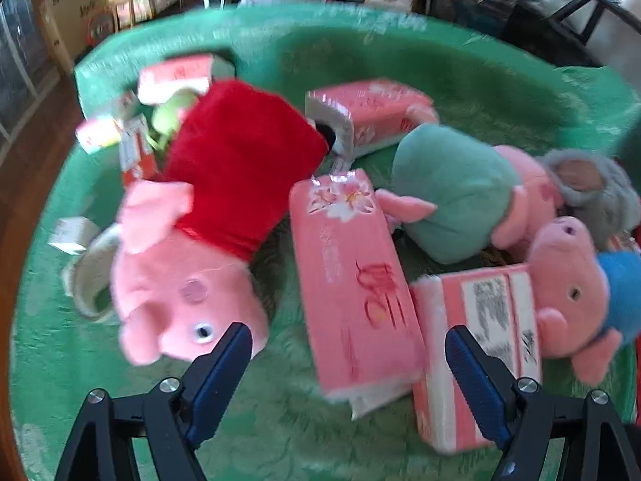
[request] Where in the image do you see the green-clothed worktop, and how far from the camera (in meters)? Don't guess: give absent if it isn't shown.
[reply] [274, 456], 0.160 meters
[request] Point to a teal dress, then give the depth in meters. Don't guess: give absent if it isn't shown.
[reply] [459, 200], 0.174 meters
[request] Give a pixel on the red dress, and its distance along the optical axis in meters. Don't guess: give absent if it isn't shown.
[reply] [200, 233], 0.147 meters
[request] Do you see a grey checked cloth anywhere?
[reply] No.
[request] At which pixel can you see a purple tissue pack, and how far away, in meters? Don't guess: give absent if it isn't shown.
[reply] absent
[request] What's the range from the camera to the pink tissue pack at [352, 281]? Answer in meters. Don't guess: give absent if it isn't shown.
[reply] 0.125 meters or so.
